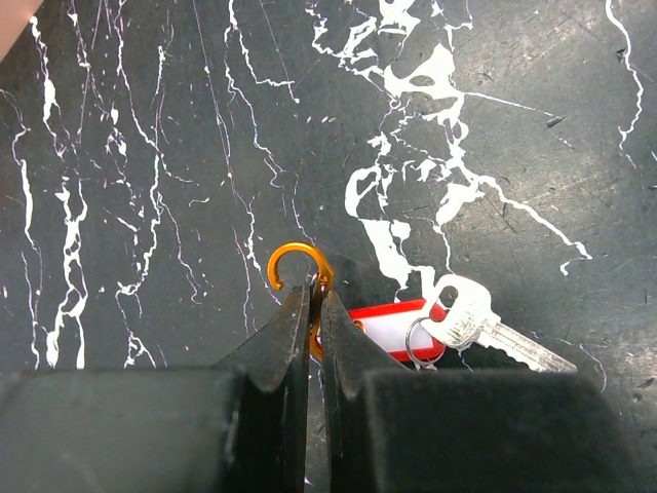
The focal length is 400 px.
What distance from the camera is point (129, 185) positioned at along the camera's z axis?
0.224 metres

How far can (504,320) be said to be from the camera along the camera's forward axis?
14.1cm

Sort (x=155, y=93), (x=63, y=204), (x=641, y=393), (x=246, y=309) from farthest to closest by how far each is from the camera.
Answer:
(x=63, y=204)
(x=155, y=93)
(x=246, y=309)
(x=641, y=393)

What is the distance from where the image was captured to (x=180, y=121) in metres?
0.211

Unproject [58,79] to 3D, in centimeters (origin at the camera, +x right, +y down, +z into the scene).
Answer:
(-17.1, -11.0, 25.9)

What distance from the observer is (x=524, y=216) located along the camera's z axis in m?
0.140

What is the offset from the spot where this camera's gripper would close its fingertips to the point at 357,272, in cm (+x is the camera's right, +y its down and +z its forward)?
(1.7, -0.9, 1.5)

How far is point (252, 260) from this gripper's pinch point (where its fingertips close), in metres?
0.050

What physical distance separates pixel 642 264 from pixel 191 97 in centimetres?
20.6

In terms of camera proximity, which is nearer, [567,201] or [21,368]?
[567,201]

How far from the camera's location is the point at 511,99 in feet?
0.472

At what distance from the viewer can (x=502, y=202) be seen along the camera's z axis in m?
0.143

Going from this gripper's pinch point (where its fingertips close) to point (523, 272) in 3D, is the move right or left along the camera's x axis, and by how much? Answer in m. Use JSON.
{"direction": "right", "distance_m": 0.072}

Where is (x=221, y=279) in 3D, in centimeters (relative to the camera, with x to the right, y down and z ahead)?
(-4.8, 1.5, 19.4)

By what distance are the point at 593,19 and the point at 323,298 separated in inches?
5.16

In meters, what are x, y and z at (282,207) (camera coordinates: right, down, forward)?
(-0.017, -0.018, 0.182)

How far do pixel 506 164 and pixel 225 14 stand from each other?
0.515ft

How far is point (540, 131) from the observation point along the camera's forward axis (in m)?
0.139

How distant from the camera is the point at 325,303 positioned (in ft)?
0.414

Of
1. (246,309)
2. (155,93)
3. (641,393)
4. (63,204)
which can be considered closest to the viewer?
(641,393)

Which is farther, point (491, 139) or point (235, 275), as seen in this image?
point (235, 275)

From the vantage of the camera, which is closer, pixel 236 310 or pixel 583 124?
pixel 583 124

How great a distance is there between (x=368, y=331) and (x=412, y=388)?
0.129m

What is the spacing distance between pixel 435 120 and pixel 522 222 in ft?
0.165

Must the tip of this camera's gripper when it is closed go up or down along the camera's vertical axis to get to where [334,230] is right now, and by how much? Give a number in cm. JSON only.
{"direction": "up", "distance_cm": 2.7}

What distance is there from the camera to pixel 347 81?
0.172m

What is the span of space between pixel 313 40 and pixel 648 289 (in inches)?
6.29
